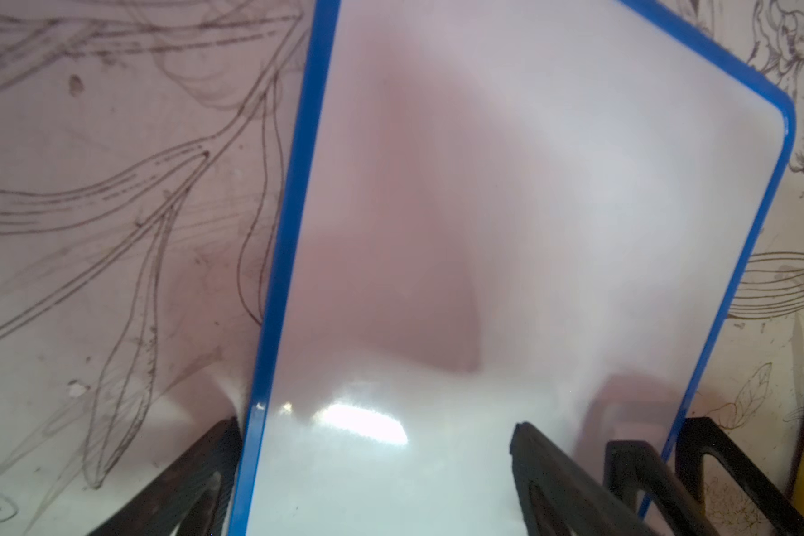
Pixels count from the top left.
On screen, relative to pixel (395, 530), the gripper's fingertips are higher.
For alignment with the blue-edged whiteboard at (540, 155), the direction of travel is right.
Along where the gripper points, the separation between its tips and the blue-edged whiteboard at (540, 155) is 4.7cm.
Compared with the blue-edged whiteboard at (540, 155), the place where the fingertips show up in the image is lower.
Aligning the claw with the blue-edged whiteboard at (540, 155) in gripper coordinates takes 5.6cm right and 7.3cm up.
